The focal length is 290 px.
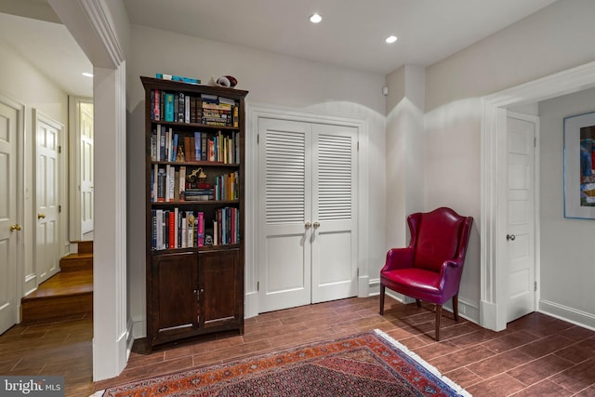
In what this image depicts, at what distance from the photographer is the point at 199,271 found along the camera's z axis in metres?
2.46

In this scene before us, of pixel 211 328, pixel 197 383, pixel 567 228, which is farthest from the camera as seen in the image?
pixel 567 228

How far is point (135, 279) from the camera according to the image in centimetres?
262

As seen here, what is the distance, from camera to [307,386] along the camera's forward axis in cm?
193

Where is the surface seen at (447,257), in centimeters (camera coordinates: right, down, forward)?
(151, 59, 292)

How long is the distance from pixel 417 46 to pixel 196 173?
256 centimetres

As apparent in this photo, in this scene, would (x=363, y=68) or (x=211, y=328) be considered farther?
(x=363, y=68)

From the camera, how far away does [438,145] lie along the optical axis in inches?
131

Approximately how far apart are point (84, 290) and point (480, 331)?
4053 mm

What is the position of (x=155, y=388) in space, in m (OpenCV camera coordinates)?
(-0.94, 1.25, 1.92)

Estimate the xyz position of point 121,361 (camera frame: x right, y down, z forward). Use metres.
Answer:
(-1.28, 1.18, 2.10)

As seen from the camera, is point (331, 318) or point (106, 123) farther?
point (331, 318)

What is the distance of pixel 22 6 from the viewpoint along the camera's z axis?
2.29 metres

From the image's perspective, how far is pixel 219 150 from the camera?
257 cm

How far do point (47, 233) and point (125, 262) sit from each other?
2.14 metres

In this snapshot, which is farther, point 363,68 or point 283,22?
point 363,68

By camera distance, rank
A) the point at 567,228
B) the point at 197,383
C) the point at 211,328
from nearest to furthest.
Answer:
1. the point at 197,383
2. the point at 211,328
3. the point at 567,228

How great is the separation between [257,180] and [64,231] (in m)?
2.90

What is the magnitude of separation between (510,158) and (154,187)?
3.38m

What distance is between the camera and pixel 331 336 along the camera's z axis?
8.59 feet

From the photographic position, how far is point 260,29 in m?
2.69

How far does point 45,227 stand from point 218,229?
2.44 metres

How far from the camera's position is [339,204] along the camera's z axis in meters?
3.47
